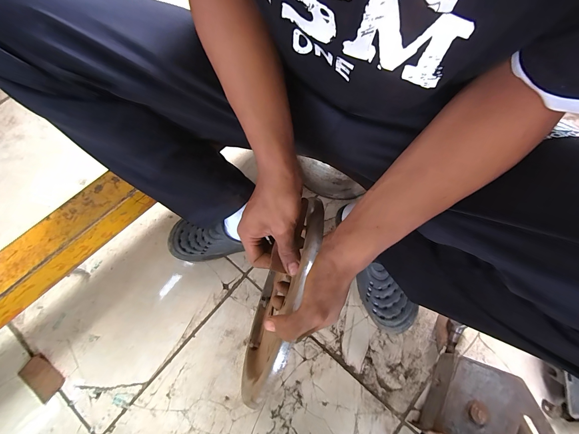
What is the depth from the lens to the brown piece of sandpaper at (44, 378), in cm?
53.6
